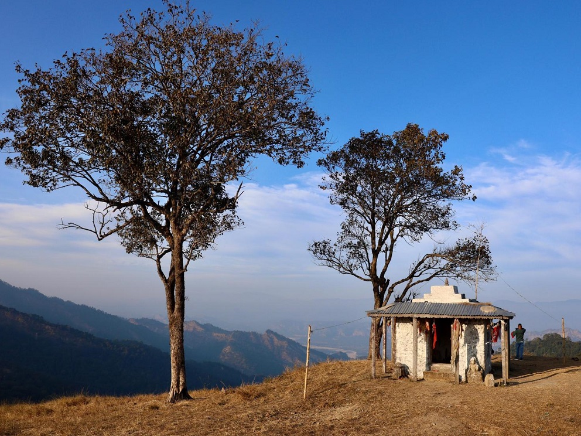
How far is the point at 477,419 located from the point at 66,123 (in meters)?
20.5

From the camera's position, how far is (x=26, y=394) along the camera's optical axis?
69.6 m

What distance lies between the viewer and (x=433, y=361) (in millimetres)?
25851

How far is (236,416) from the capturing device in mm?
17429

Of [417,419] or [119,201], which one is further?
[119,201]

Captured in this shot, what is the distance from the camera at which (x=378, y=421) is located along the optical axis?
15.9 metres

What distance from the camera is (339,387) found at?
2165cm

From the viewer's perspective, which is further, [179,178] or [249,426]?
[179,178]

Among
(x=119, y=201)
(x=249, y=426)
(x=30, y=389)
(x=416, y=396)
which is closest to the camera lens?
(x=249, y=426)

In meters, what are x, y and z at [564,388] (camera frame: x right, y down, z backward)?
(11.62, 7.22, -19.55)

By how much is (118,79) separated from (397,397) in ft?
60.1

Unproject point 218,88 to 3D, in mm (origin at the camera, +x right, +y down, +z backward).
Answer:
(-3373, -6116, -22189)

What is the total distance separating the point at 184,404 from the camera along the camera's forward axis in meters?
20.9

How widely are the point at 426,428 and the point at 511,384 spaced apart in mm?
8486

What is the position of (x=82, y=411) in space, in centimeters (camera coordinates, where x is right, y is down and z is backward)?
(-865, 803, -1977)

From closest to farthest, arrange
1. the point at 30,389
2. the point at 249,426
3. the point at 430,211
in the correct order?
the point at 249,426, the point at 430,211, the point at 30,389

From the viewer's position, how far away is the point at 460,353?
2217 cm

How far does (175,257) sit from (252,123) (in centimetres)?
752

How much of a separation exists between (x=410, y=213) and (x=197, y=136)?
15.0 meters

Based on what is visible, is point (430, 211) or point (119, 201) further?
point (430, 211)

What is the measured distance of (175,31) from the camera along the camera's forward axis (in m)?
21.8

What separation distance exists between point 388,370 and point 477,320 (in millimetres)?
5821

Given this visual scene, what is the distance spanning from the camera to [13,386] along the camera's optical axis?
71668 millimetres
